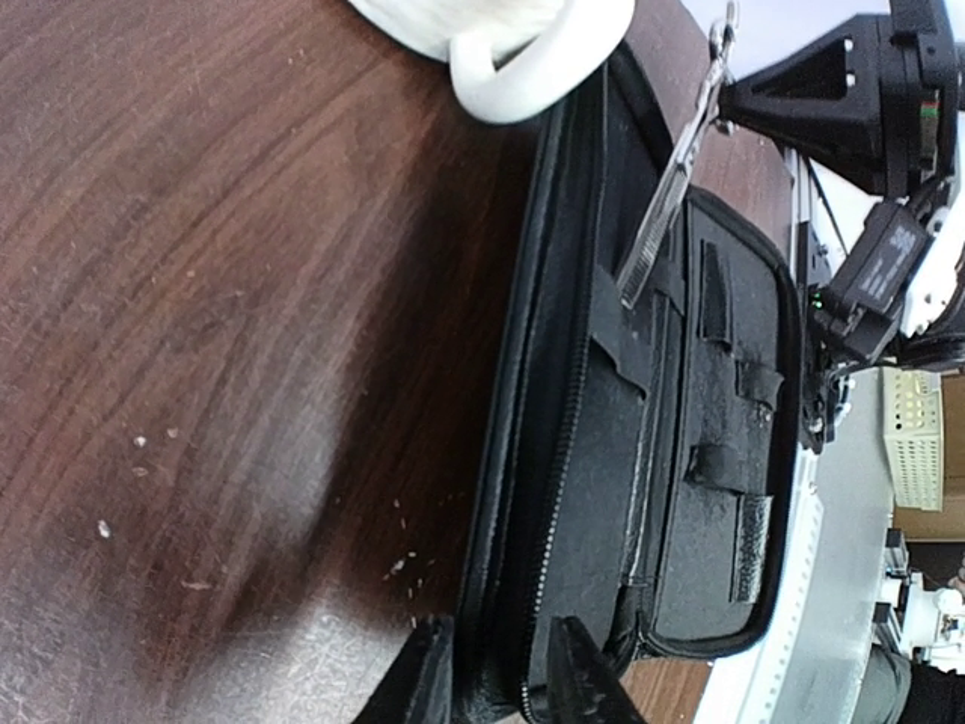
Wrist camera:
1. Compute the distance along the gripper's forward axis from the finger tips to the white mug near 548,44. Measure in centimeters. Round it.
For the fingertips to be even with the white mug near 548,44, the arm must advance 7 cm.
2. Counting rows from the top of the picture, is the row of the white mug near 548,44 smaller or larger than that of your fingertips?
The row number is smaller for the white mug near 548,44.
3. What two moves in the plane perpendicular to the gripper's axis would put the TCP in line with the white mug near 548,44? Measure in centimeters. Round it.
Aligning the claw with the white mug near 548,44 in the gripper's own frame takes 1 cm to the right and 12 cm up.
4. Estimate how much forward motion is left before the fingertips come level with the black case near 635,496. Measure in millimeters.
Moving straight along its axis, the tool tip reaches the level of the black case near 635,496 after 81 mm.
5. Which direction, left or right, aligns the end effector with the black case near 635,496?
The black case near 635,496 lies to the gripper's right.
